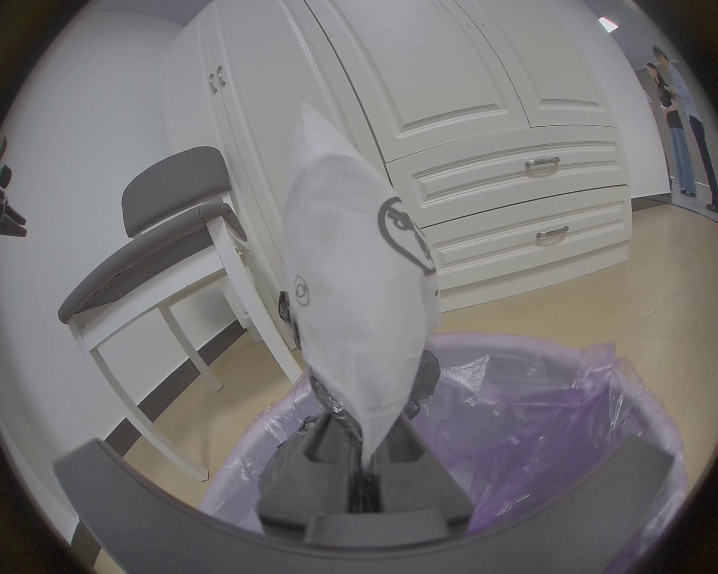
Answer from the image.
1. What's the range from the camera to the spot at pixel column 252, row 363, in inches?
26.5 in.
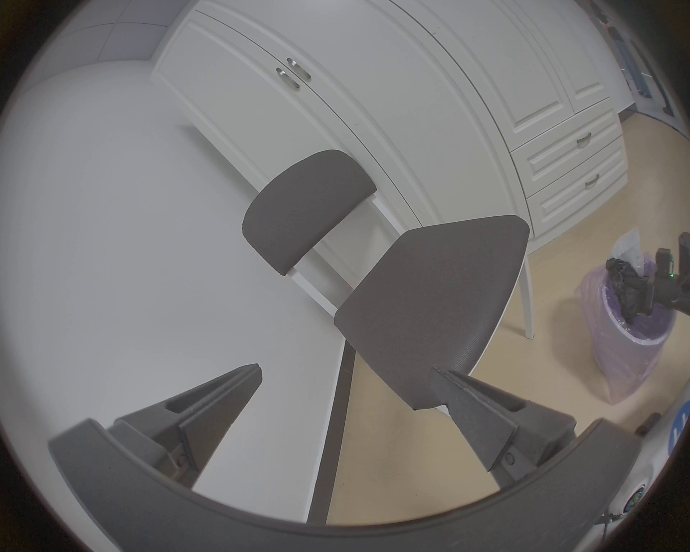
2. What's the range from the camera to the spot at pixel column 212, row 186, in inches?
29.6 in.
